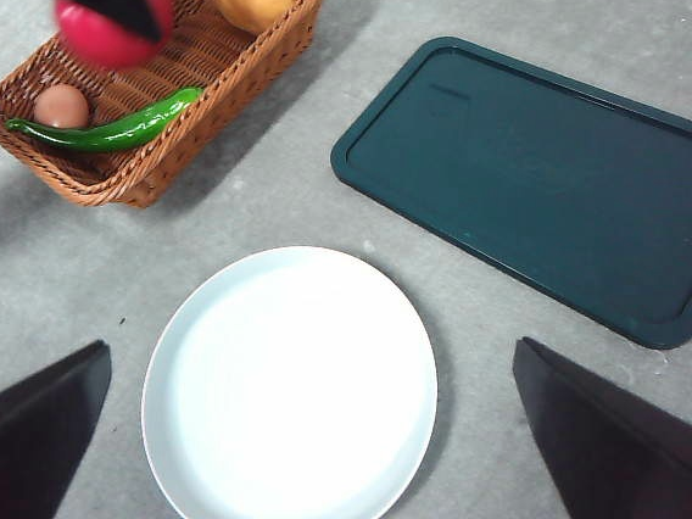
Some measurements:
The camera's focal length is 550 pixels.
left or right from the gripper to the dark green tray near [522, 178] = Right.
the tomato near [109, 26] vertical offset from gripper line, end-effector frame = Up 6.2 cm.
the white plate near [291, 386] L/R of the fingertips = Left.
gripper move toward the basket near [243, 56] = Left 5.3 cm; up 4.0 cm; forward 34.2 cm.
jaw tips to the brown egg near [62, 105] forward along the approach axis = 37.2 cm.
the green chili pepper near [113, 128] ahead of fingertips along the tool axis = 34.9 cm.
fingertip approach distance the tomato near [109, 26] = 30.2 cm.
